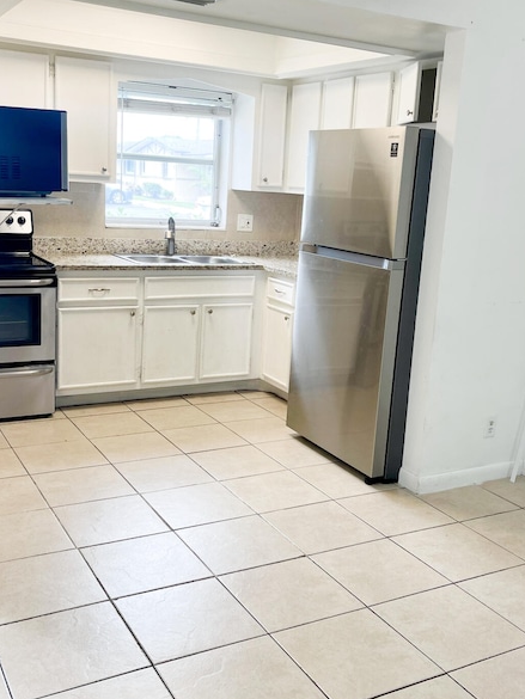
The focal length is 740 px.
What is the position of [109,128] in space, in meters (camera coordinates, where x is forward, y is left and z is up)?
(4.44, 0.92, 1.34)

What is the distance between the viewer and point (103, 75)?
4381mm

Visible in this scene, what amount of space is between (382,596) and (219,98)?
12.1 feet

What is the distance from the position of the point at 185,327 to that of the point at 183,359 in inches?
7.9

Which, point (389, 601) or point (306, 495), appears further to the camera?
point (306, 495)

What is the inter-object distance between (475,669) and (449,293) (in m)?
1.64

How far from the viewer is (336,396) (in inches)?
147

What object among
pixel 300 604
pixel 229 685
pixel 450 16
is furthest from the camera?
pixel 450 16

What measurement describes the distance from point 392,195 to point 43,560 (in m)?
2.08

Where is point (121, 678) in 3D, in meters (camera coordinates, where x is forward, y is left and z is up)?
(2.13, 0.40, -0.93)

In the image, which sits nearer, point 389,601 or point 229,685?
point 229,685

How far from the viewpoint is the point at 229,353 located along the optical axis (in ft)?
15.8

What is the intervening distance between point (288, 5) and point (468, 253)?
4.40 ft

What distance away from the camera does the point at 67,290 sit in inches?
166

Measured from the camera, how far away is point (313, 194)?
3.77 metres

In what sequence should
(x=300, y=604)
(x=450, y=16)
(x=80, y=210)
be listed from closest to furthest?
(x=300, y=604), (x=450, y=16), (x=80, y=210)

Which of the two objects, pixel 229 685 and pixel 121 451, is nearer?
pixel 229 685

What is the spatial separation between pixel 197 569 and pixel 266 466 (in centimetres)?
105

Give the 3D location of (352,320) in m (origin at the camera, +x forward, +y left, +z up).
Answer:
(3.57, -0.43, 0.14)

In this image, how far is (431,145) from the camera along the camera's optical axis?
3.27 meters

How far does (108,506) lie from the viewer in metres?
3.18

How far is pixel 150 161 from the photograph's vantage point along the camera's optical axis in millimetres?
5052

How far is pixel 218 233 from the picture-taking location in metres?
5.28
